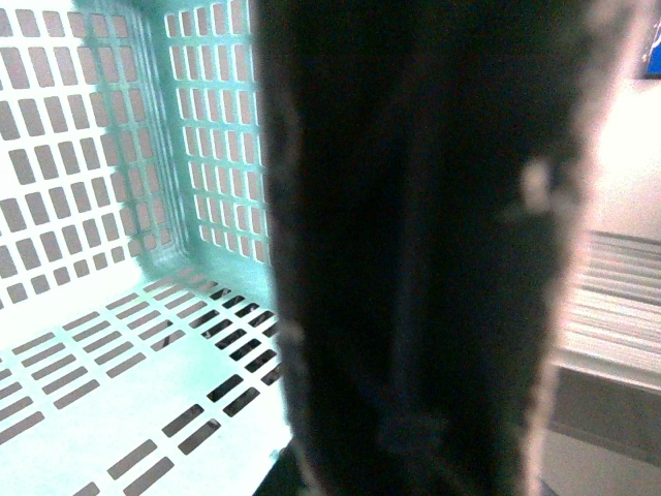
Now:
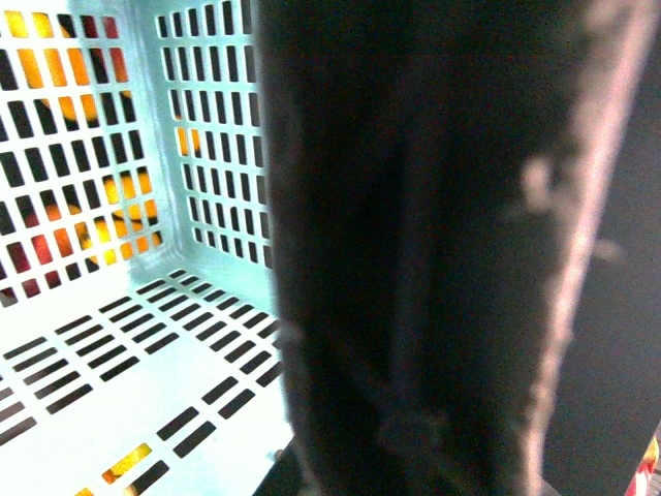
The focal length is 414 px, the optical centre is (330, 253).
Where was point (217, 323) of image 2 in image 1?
[223, 321]
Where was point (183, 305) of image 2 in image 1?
[189, 303]
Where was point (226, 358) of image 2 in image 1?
[232, 356]
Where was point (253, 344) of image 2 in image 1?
[258, 343]
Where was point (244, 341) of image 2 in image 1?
[249, 339]
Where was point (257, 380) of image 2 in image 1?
[262, 379]
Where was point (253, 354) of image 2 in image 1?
[258, 353]
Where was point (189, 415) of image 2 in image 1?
[194, 413]
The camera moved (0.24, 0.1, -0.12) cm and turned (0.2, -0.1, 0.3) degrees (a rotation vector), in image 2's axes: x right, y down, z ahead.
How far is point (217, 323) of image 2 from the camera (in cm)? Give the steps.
In image 1: (223, 321)
Lens distortion: small
Corrected for the turn = (223, 321) rotated by (-0.2, 0.1, -0.3) degrees = (224, 323)
Disparity in x = 224 − 217 = 7 px, too small to triangulate
Depth ≈ 28.7 cm
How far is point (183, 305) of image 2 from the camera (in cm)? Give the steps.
In image 1: (189, 303)
Lens distortion: small
Corrected for the turn = (189, 303) rotated by (-0.2, 0.1, -0.3) degrees = (190, 305)
Disparity in x = 190 − 183 = 7 px, too small to triangulate
Depth ≈ 30.4 cm
